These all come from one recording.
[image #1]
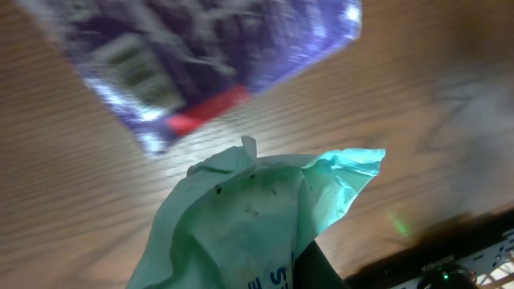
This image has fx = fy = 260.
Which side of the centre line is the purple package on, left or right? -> Left.
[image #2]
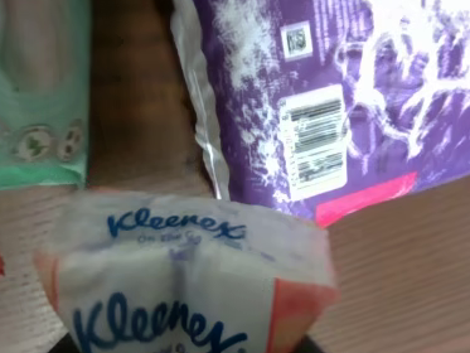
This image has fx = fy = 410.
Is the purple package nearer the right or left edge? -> Right.
